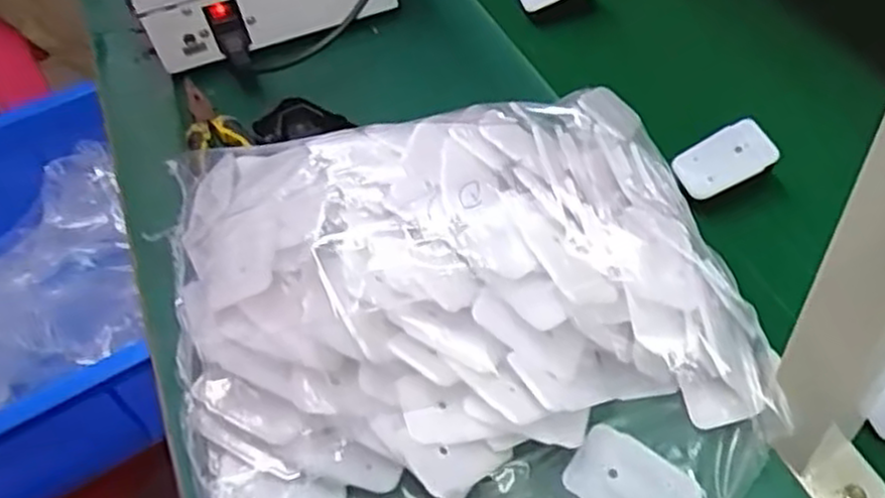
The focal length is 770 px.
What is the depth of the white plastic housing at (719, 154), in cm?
55.3
